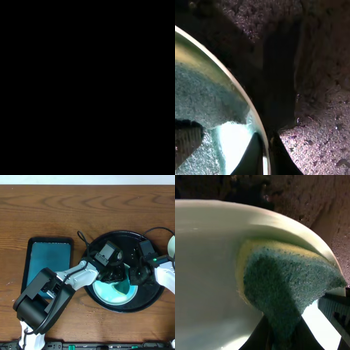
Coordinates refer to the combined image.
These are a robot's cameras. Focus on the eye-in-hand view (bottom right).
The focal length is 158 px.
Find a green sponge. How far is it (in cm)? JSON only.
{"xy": [283, 280], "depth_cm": 6.9}
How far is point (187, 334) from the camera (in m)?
0.073
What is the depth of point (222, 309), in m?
0.080
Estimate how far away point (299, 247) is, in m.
0.078
